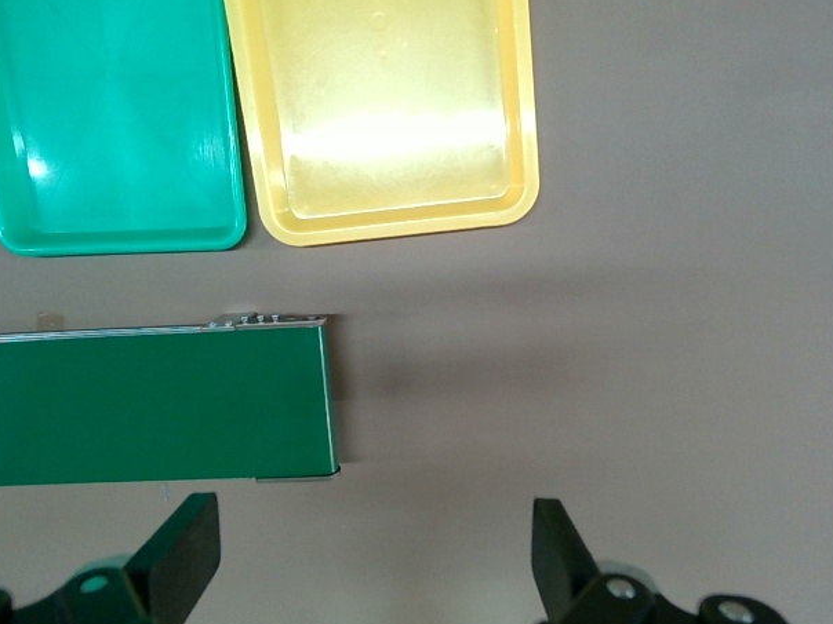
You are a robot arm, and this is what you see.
In image space, the end effector points at the yellow tray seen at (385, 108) after moving up.
The remaining forward travel before the fingers are even with the yellow tray is 15 in.
Measured from the fingertips, the long dark-green conveyor belt is 16 in away.
